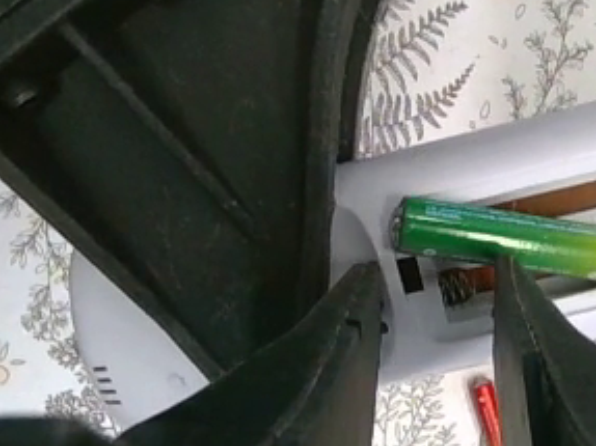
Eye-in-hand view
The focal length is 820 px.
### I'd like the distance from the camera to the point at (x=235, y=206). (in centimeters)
14.3

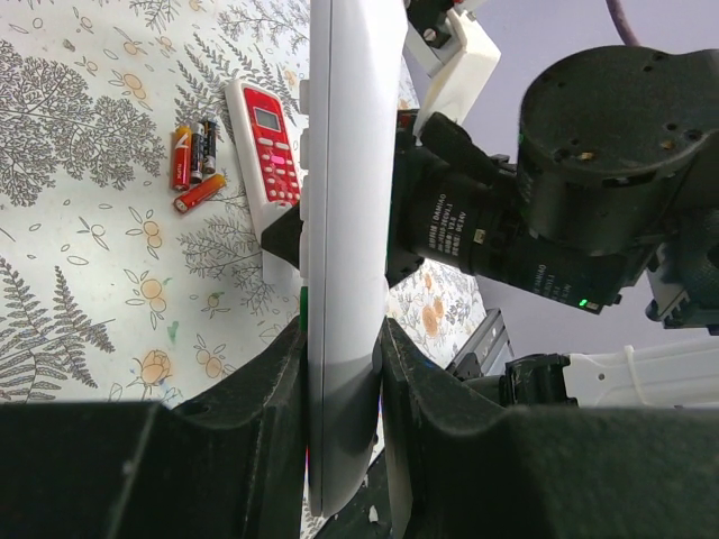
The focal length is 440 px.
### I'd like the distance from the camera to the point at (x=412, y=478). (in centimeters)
6.7

